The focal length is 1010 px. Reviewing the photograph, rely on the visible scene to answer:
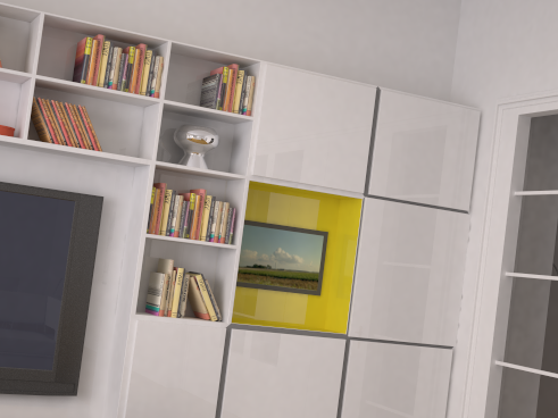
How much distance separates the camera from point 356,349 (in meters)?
5.81

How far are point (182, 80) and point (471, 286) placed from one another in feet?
6.91

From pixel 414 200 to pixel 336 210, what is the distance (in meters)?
0.47

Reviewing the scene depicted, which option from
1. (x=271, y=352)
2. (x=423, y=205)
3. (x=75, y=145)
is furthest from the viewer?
(x=423, y=205)

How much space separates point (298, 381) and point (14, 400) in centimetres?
153

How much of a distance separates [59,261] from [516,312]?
2.73 meters

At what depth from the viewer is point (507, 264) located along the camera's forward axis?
5799 mm

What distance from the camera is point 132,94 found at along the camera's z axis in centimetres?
530

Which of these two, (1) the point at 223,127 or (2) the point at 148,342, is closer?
(2) the point at 148,342

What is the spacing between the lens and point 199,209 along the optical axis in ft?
18.2

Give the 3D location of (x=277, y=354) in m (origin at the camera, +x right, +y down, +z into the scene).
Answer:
(-0.01, 0.81, 5.61)

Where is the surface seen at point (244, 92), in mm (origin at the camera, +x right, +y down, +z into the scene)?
(-188, -647, 5620)

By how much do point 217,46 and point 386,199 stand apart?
4.38 feet

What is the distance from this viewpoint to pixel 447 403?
6.09 meters

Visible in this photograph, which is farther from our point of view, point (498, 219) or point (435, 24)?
point (435, 24)

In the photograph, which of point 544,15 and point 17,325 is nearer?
point 17,325

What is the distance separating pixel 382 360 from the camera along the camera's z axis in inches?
232

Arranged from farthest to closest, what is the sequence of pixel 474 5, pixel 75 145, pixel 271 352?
pixel 474 5 > pixel 271 352 > pixel 75 145

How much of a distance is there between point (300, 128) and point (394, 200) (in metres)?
0.74

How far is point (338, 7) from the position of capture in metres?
6.21

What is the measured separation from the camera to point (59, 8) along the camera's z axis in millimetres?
5521

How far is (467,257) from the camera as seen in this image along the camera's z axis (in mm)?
6112

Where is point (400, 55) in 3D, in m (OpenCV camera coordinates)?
(0.77, -0.98, 6.39)
